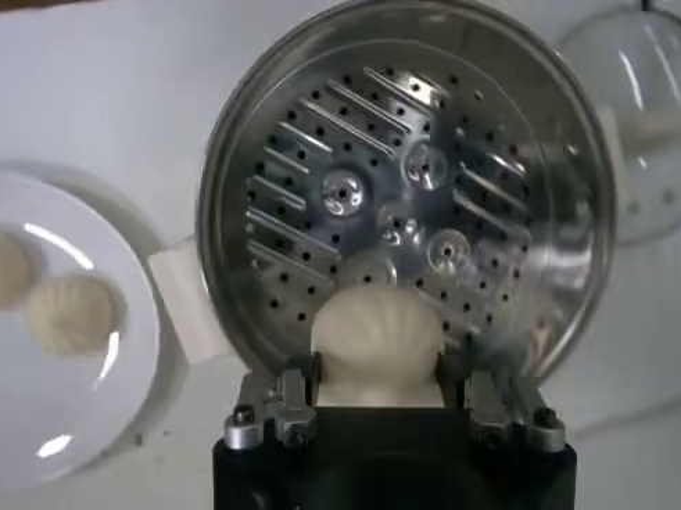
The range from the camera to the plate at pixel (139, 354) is 46.6cm.
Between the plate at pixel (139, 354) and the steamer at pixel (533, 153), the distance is 41.5cm.
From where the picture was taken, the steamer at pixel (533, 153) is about 35.2cm away.
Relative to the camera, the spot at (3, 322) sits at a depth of 46.9cm.
